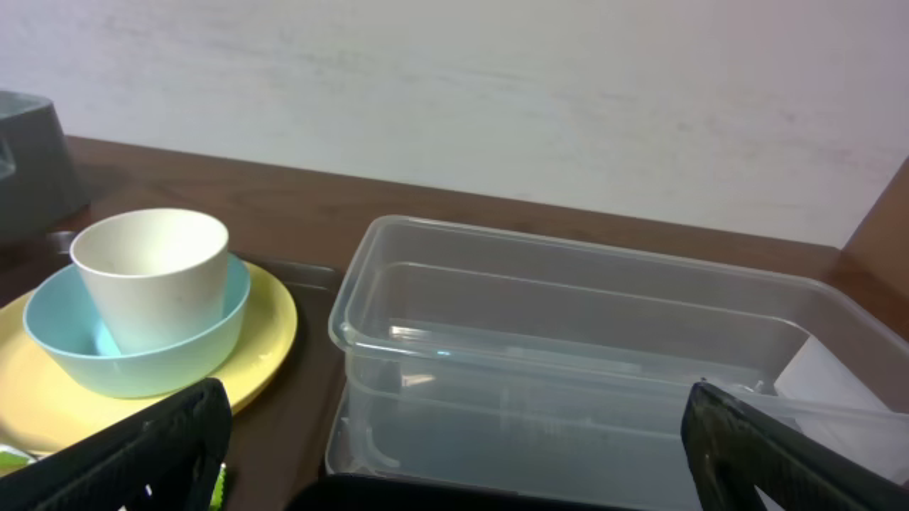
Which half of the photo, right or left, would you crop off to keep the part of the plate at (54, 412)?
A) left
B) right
B

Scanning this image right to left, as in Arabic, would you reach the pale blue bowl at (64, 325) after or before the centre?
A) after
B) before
A

